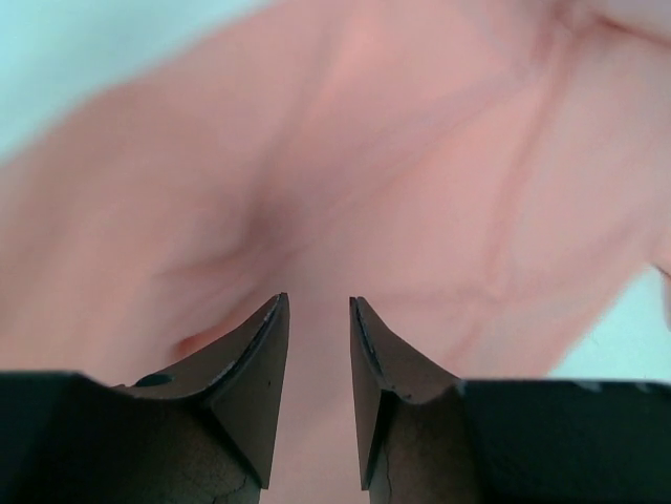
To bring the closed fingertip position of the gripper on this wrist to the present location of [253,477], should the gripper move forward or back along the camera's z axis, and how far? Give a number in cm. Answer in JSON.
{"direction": "back", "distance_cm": 6.3}

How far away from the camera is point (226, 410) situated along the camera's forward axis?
64mm

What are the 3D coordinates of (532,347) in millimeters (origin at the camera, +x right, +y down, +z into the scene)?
(146, 68, 300)

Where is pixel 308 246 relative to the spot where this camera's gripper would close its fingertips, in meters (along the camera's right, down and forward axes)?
(-0.008, -0.022, 0.083)

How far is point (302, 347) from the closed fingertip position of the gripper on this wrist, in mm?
92

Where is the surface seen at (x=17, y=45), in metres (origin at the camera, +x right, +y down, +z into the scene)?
(-0.141, -0.093, 0.181)

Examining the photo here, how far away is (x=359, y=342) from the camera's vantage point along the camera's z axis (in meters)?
0.097

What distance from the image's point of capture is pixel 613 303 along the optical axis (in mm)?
332

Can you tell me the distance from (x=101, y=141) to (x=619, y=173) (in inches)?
14.41

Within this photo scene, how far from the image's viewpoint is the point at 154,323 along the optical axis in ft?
0.665

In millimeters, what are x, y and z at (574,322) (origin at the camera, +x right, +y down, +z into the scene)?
(186, 53, 316)

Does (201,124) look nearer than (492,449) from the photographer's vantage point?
No

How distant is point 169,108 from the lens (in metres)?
0.202

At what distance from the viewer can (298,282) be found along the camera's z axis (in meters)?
0.231

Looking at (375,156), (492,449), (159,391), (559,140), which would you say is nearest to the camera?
(492,449)

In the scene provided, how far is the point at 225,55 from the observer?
0.691 feet

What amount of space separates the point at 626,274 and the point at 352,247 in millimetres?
251

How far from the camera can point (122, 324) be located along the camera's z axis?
0.198m

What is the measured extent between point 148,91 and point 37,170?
0.204ft

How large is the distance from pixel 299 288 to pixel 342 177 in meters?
0.068

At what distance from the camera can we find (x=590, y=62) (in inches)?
12.15

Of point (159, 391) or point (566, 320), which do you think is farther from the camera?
point (566, 320)

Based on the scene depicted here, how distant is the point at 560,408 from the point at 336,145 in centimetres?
21.7

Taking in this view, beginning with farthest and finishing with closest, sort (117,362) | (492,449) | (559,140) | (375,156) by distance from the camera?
(559,140) > (375,156) > (117,362) > (492,449)

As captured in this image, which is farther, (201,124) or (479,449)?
(201,124)

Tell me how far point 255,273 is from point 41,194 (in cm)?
10.5

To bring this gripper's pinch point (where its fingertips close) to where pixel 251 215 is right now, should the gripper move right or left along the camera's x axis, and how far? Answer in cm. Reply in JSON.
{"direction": "left", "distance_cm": 3.8}
